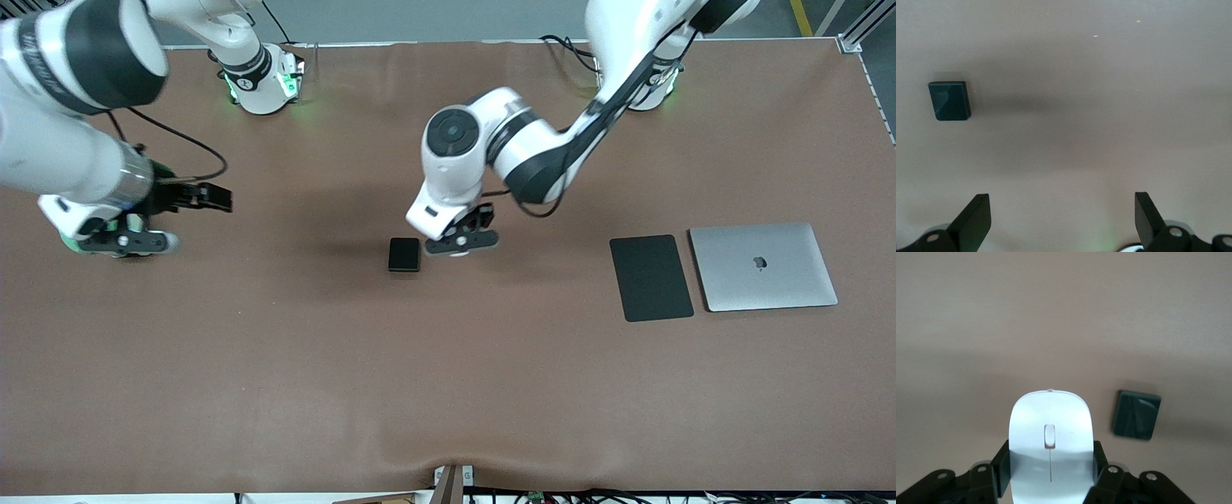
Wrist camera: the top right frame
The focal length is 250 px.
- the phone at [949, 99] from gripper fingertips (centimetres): 43.1
